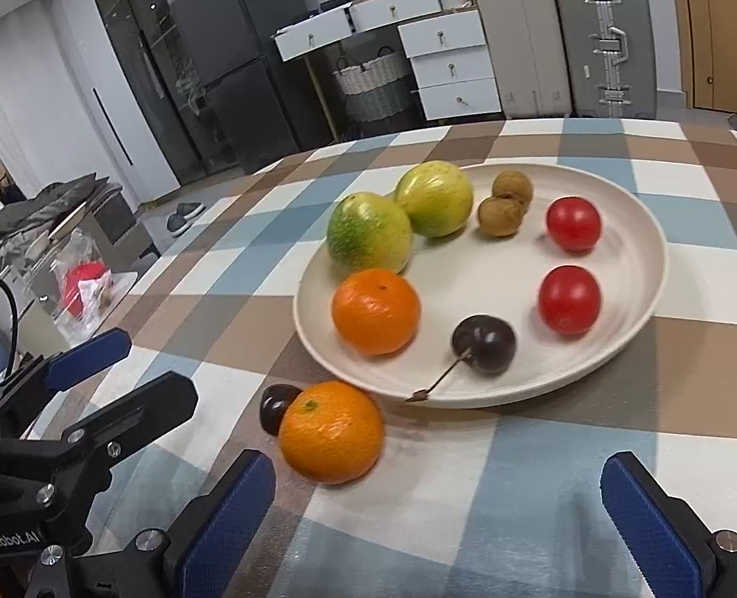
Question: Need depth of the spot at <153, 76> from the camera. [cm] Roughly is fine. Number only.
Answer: 207

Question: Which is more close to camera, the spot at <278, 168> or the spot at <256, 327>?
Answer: spot at <256, 327>

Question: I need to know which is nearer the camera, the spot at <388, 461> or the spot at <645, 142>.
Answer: spot at <388, 461>

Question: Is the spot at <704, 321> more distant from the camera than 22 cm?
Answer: no

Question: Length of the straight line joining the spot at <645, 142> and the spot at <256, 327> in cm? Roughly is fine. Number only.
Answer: 37

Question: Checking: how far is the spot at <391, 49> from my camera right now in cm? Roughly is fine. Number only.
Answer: 188

